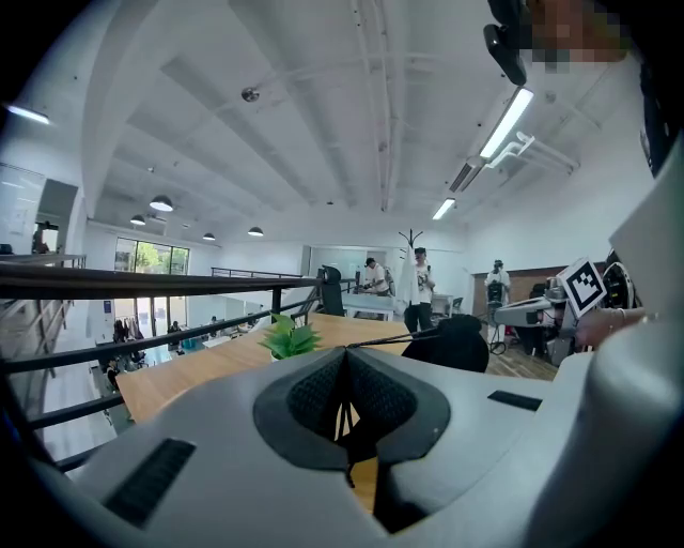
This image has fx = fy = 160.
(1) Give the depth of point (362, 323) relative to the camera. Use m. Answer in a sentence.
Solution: It's roughly 1.08 m from the lens.
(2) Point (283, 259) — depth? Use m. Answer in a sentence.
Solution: It's roughly 5.63 m from the lens.
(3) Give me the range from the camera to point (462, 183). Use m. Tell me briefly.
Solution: 2.23 m from the camera.
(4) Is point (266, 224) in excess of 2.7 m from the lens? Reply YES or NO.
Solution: YES.
